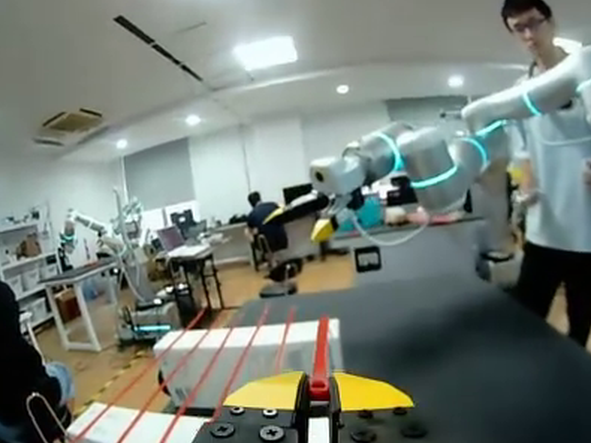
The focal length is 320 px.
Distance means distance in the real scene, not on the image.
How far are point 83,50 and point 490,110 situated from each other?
2.87m

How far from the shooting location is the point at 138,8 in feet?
5.63

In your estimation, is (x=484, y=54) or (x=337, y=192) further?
(x=484, y=54)

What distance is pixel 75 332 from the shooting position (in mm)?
2862

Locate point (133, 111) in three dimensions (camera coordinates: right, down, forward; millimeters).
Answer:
(-2241, -1521, 3780)

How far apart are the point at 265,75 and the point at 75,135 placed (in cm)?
287.6

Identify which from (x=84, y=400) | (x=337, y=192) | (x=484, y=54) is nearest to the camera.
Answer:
(x=337, y=192)

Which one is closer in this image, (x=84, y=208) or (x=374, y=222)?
(x=374, y=222)

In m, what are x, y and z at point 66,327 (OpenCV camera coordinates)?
(-3.074, 1.320, 3.223)

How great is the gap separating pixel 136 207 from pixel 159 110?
1503 mm

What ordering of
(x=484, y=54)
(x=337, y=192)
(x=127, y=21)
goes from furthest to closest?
1. (x=484, y=54)
2. (x=127, y=21)
3. (x=337, y=192)

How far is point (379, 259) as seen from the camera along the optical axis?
6.042 ft

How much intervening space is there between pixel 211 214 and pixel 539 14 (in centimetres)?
511.8

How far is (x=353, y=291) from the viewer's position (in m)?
0.88

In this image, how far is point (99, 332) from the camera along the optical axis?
2925 mm

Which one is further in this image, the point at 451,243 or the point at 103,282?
the point at 103,282

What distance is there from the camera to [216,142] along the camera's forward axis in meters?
5.09

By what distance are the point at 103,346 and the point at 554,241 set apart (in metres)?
3.48

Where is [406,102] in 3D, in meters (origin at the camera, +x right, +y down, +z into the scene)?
(1.752, -1.956, 4.669)

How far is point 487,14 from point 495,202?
1.95m

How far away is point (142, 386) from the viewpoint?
1.82 meters

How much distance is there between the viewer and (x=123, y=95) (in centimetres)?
314.6

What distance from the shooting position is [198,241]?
2.83 metres
